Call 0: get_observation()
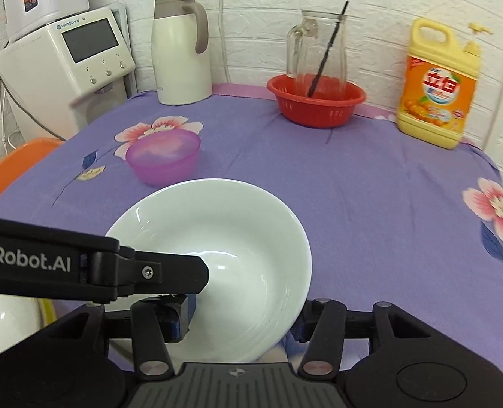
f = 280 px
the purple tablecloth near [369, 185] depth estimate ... 0.349 m
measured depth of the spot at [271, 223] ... 0.133 m
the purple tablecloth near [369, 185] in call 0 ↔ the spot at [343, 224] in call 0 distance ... 0.093 m
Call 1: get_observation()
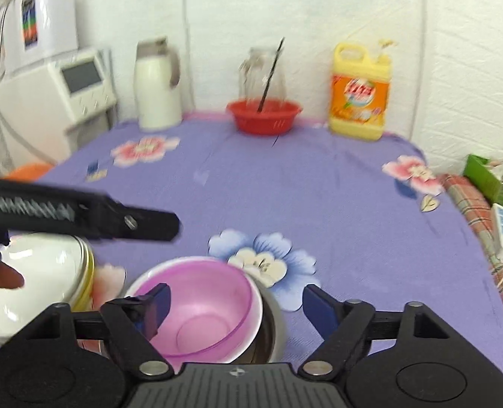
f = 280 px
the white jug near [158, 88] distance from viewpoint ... 0.667 m
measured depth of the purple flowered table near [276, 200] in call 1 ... 0.416 m
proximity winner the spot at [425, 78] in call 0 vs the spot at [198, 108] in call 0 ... the spot at [425, 78] in call 0
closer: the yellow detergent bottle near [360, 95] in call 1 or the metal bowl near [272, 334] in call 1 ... the metal bowl
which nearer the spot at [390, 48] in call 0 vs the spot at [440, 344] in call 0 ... the spot at [440, 344] in call 0
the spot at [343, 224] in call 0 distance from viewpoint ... 0.294 m
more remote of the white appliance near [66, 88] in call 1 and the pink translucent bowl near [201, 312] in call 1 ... the white appliance
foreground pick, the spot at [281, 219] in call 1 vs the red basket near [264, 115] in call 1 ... the spot at [281, 219] in call 1
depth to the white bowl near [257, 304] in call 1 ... 0.194 m
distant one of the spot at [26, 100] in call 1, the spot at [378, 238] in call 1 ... the spot at [26, 100] in call 1
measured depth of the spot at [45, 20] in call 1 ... 0.503 m
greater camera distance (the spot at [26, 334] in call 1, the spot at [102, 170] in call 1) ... the spot at [102, 170] in call 1
